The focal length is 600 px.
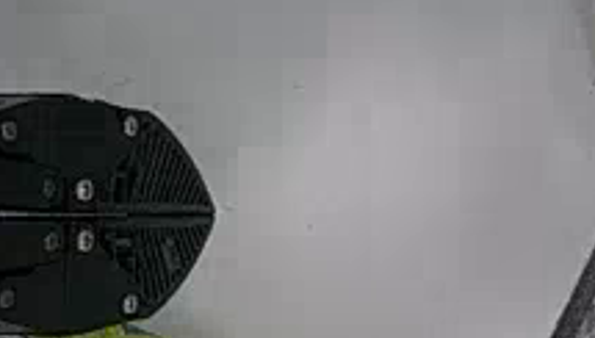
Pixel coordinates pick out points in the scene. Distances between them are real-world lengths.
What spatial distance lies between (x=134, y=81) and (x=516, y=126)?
0.986 ft

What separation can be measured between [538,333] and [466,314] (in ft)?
0.392

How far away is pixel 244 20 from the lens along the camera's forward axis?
29.6 centimetres

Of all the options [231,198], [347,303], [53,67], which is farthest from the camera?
[347,303]

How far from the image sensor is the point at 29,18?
0.792 ft

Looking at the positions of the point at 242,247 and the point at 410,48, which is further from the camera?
the point at 410,48

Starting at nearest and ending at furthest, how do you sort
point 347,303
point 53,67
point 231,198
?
point 53,67 → point 231,198 → point 347,303

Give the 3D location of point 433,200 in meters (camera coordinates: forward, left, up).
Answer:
(0.399, -0.092, -0.021)

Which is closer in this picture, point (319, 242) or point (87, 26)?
point (87, 26)

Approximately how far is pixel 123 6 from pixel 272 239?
0.131 metres

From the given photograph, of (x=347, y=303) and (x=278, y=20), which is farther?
(x=347, y=303)

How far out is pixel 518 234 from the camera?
0.472 metres

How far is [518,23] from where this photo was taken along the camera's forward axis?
0.438 m

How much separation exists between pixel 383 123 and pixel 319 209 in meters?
0.068

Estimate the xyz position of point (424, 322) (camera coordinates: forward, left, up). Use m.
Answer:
(0.408, -0.089, -0.108)

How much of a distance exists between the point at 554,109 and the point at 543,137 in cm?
2.7

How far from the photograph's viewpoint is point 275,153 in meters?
0.314

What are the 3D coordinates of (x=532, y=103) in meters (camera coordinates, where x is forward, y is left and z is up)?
(0.464, -0.188, 0.053)

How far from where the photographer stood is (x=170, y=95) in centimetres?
27.7

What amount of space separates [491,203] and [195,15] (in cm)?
26.7

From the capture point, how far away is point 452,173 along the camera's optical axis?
0.408 m

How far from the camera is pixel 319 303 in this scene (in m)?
0.345

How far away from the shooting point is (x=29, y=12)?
0.791 ft
